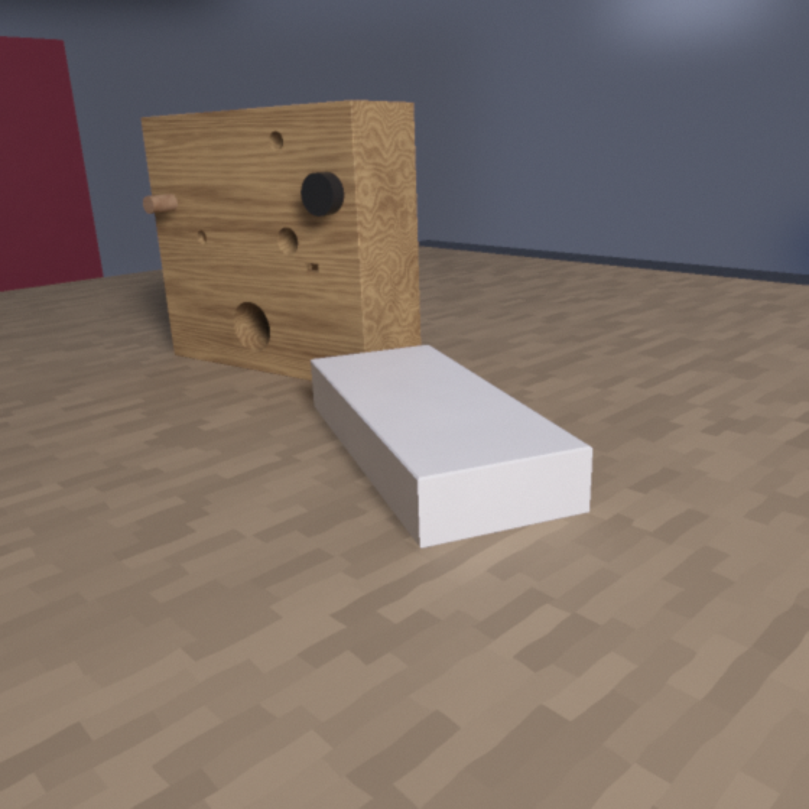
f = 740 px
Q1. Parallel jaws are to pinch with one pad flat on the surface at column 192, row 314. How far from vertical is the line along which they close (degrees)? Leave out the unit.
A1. 90

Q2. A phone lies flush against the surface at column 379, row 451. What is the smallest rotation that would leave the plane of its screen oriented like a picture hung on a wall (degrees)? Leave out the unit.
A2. 0

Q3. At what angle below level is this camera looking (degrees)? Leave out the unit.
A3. 19

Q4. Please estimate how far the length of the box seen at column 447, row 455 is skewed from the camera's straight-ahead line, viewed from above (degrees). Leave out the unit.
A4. 19

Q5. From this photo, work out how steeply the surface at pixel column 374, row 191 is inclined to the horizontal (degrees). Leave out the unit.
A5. 90

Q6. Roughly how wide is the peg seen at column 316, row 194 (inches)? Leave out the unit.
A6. 1

